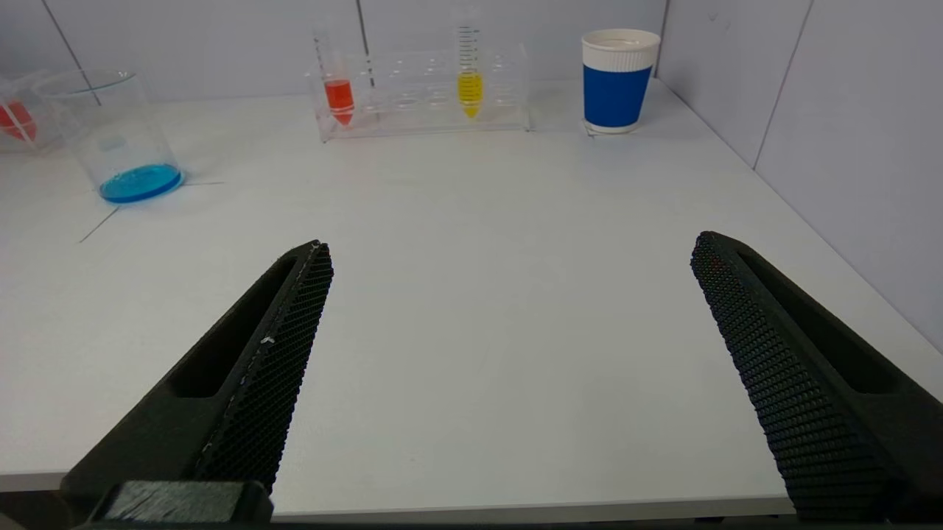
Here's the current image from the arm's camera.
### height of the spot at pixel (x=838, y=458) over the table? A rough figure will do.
About 15 cm

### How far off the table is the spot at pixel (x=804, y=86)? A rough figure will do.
About 8 cm

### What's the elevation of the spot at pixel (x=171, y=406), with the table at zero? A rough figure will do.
About 16 cm

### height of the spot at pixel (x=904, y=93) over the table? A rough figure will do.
About 11 cm

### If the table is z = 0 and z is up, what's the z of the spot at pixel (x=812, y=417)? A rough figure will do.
About 15 cm

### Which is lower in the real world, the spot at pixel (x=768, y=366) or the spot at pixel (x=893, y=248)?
The spot at pixel (x=893, y=248)

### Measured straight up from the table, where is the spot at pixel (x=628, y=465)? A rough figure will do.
About 0 cm

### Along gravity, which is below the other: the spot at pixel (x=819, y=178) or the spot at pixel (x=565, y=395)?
The spot at pixel (x=565, y=395)

